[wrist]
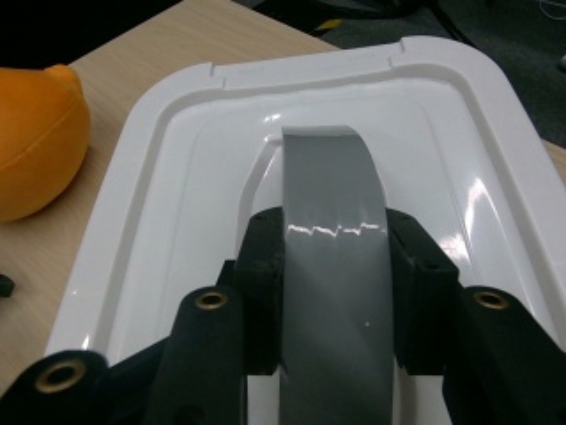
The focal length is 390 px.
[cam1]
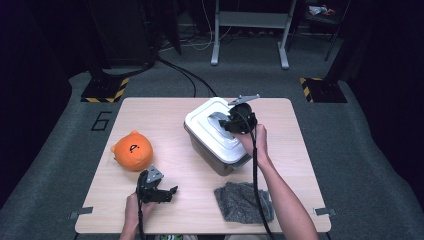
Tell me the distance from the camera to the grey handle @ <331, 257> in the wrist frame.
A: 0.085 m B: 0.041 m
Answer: A: 0.085 m
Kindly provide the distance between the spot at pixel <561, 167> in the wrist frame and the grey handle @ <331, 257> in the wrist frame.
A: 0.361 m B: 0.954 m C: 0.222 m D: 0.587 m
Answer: A: 0.361 m
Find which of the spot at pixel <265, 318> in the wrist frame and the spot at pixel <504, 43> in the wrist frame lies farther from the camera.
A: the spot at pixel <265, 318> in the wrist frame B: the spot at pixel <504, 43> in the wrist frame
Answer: B: the spot at pixel <504, 43> in the wrist frame
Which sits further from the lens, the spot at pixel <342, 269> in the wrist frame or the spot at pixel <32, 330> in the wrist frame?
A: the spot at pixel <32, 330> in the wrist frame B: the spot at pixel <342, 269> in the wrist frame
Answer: A: the spot at pixel <32, 330> in the wrist frame
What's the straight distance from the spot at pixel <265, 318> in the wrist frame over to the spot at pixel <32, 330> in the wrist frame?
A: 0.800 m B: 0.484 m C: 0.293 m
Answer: C: 0.293 m
